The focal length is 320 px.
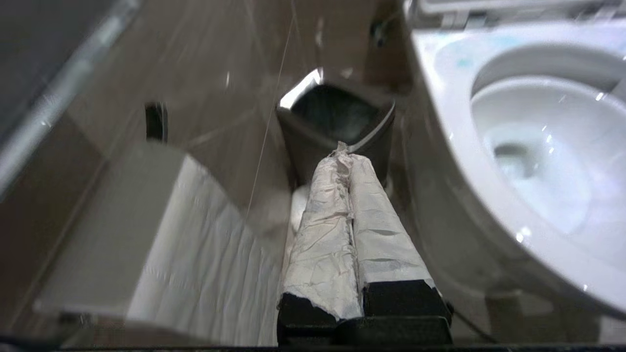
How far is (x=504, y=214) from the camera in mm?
365

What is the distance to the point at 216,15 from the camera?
441 mm

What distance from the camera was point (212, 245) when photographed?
241mm

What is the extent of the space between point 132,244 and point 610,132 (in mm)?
694

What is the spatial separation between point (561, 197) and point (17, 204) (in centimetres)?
70.0

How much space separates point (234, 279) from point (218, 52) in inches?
12.89

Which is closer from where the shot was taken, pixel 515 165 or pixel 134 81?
pixel 134 81

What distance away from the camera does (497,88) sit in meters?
0.557

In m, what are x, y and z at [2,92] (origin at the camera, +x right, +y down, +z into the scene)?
(-0.180, -0.052, 0.182)

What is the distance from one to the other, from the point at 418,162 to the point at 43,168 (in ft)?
2.487

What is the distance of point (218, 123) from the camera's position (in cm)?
45.7

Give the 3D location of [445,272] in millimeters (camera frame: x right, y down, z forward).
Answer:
(309, 210, 736)

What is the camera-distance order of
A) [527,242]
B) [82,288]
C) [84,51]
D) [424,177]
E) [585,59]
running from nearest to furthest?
1. [82,288]
2. [84,51]
3. [527,242]
4. [585,59]
5. [424,177]

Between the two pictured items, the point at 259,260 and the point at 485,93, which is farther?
the point at 485,93

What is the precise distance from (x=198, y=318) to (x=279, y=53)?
68.8 centimetres

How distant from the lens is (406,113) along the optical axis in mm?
958

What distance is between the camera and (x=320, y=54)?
3.446 feet

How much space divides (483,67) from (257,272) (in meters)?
0.463

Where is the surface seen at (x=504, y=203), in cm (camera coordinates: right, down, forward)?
(22.7, 2.6, 37.3)

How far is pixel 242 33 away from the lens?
21.05 inches

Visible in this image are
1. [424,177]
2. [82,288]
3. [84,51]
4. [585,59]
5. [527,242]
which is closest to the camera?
[82,288]

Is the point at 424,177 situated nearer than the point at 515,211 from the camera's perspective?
No

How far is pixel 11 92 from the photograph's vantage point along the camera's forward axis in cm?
18.6
